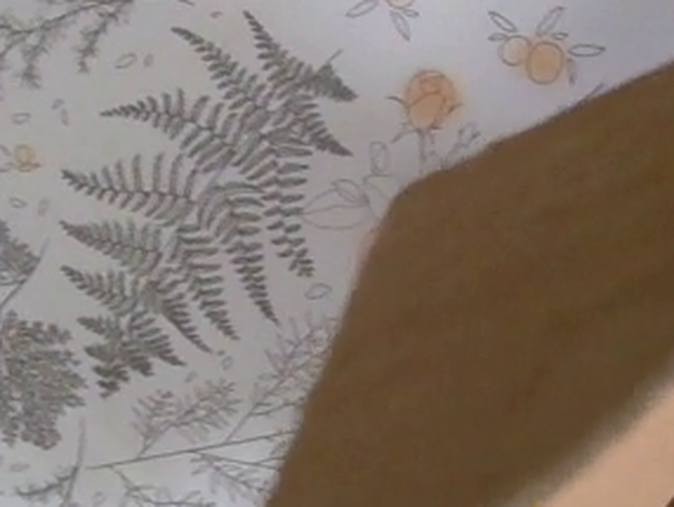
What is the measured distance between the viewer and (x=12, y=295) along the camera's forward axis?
369 mm

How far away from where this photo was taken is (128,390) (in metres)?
0.36

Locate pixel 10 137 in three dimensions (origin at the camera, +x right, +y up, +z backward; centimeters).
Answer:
(-12.8, 4.5, -35.7)

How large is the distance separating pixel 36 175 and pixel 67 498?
0.13 meters

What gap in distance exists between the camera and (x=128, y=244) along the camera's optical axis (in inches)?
13.74

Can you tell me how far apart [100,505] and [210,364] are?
0.08 meters

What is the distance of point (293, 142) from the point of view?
32.2 cm

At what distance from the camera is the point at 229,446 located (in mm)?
351

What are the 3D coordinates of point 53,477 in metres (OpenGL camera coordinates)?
(-0.118, -0.093, -0.379)

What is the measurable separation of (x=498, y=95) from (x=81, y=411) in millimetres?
206

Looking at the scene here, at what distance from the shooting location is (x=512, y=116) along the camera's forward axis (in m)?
0.30

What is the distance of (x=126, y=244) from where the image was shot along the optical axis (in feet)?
1.15

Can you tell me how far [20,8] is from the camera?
1.133 ft

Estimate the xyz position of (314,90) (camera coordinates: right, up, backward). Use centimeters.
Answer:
(-0.8, 5.6, -31.6)

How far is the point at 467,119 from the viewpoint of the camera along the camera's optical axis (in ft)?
0.99

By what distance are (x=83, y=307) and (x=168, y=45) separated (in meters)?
0.11

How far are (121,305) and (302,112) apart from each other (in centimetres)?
10.6
